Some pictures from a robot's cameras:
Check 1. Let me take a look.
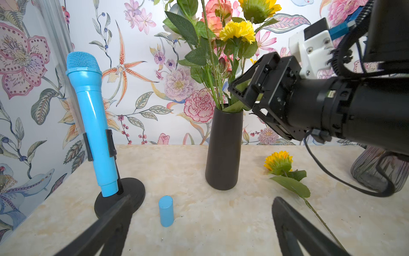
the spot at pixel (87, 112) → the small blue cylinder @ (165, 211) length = 0.22 m
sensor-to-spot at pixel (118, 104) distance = 0.54 m
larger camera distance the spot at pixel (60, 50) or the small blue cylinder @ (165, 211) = the spot at pixel (60, 50)
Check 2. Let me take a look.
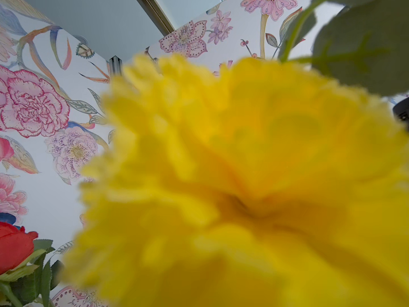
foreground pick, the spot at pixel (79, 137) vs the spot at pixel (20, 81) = the spot at pixel (20, 81)
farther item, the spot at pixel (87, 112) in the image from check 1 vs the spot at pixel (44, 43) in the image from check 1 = the spot at pixel (44, 43) in the image from check 1
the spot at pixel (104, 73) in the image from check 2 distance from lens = 0.65 m
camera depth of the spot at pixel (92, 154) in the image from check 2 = 0.51 m
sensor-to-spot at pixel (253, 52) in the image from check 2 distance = 0.52 m
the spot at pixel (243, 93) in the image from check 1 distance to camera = 0.21 m
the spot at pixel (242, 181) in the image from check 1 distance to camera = 0.43 m
